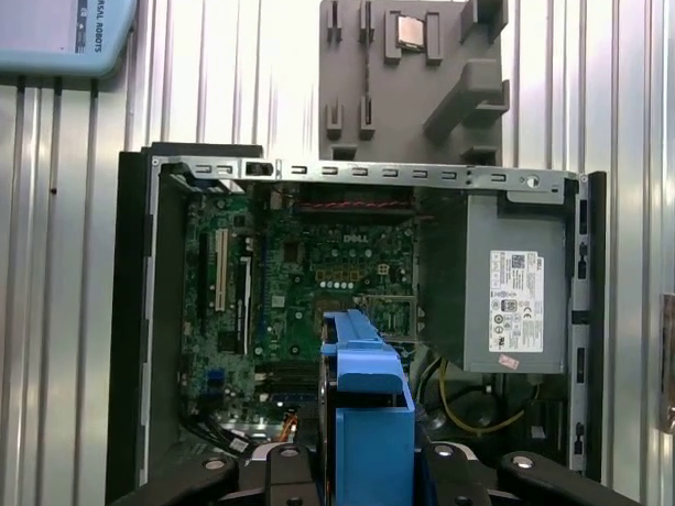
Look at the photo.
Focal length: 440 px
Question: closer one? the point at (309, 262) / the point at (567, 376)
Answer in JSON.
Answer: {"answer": "point at (567, 376)"}

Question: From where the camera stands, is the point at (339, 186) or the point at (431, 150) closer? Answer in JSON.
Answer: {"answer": "point at (339, 186)"}

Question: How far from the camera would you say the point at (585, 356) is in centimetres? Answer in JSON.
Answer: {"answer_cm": 32.7}

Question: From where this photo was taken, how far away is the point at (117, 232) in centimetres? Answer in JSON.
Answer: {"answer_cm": 30.4}

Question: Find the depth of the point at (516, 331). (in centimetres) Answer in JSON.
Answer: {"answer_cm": 33.6}

